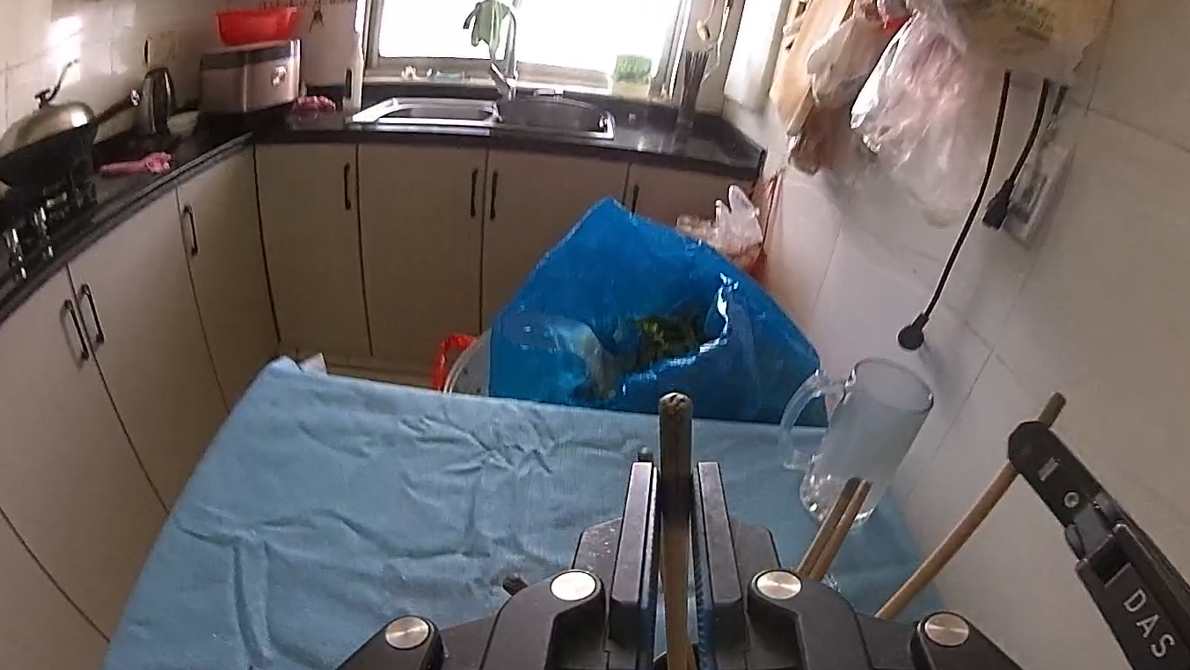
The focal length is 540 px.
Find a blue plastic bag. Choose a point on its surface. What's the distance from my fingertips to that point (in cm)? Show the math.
Where the fingertips would meet: at (674, 479), depth ≈ 13.1 cm
Blue plastic bag: at (565, 343), depth ≈ 74.5 cm
Ahead = object depth - fingertip depth = 74.5 - 13.1 = 61.4 cm
Right of the fingertips ≈ -15.3 cm
Down from the fingertips ≈ -2.7 cm
Straight-line distance = √(ahead² + right² + down²) = √(61.4² + (-15.3)² + (-2.7)²) = 63.3 cm
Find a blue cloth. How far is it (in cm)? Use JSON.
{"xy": [340, 506], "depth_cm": 37.9}
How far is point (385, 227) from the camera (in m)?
1.315
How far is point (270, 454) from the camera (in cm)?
39.4
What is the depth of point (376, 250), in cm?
134.5
